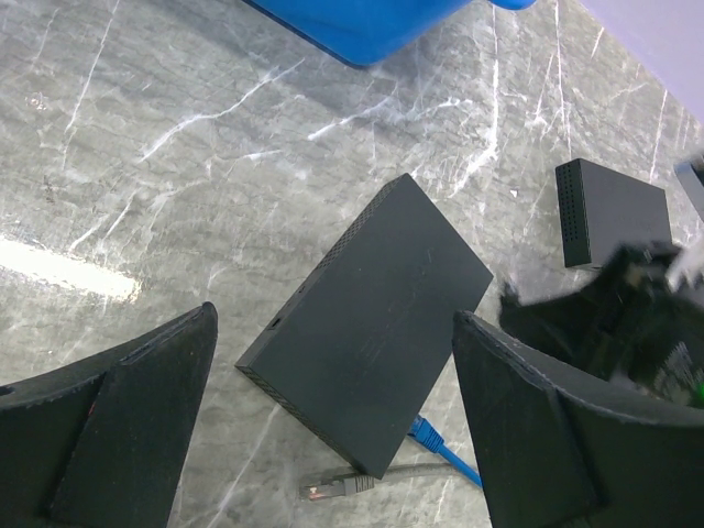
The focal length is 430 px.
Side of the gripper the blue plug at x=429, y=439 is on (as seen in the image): right
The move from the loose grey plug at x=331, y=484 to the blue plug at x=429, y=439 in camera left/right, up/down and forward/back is 6 cm to the right, 2 cm up and 2 cm forward.
